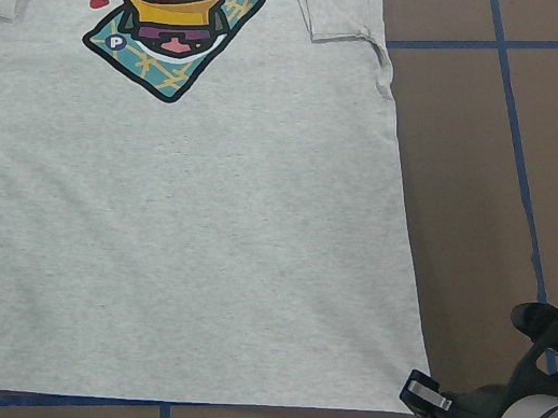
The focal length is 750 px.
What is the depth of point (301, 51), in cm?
89.0
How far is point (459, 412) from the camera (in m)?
0.573
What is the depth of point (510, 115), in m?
0.869
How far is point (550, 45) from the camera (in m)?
0.900
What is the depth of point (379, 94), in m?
0.873
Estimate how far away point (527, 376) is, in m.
0.538
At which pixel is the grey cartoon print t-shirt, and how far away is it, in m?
(166, 57), 0.885 m
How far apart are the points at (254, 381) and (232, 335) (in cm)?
5.0
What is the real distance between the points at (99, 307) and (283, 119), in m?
0.291
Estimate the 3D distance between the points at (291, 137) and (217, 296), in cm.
19.8
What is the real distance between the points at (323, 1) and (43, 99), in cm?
35.8
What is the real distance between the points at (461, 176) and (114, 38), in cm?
43.0
